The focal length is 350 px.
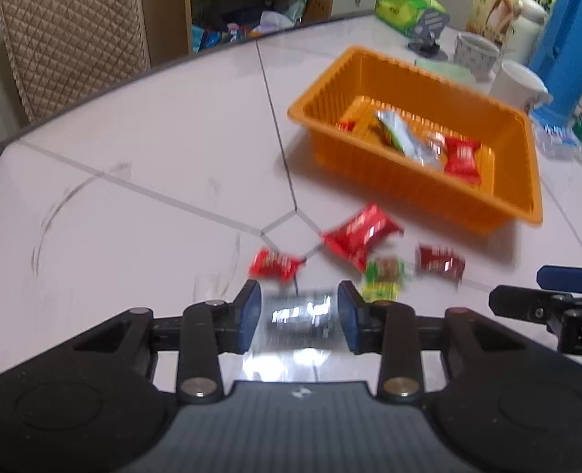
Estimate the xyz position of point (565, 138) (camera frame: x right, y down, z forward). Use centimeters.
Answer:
(45.4, -14.9, 42.1)

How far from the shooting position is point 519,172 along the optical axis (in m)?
0.333

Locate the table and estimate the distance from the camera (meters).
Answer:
[134,170], 0.353 meters

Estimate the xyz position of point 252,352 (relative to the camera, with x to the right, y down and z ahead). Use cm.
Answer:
(-3.0, 9.0, 25.9)

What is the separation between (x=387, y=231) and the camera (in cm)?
29.9

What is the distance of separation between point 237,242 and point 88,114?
30.9 cm

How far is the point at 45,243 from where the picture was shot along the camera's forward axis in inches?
11.40

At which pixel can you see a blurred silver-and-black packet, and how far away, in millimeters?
(298, 319), 253 millimeters

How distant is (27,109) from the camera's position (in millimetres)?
767

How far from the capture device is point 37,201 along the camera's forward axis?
316 mm

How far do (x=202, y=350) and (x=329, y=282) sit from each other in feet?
0.746

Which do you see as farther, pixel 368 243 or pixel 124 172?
pixel 124 172

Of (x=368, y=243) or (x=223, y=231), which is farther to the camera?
(x=223, y=231)

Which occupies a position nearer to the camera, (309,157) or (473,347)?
(473,347)

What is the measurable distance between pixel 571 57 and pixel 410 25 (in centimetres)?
35.1

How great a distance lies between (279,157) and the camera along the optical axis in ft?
1.244

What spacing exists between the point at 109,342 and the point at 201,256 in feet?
0.730

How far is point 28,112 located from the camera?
77.5cm

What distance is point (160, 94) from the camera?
1.431 feet
